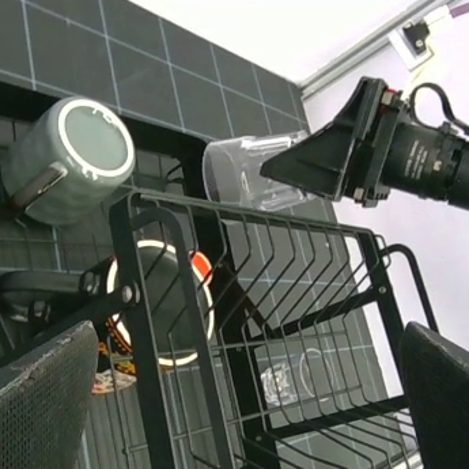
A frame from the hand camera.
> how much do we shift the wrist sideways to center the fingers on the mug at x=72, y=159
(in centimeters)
14.3 centimetres to the left.
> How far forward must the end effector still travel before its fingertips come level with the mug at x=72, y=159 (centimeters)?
25.6 centimetres.
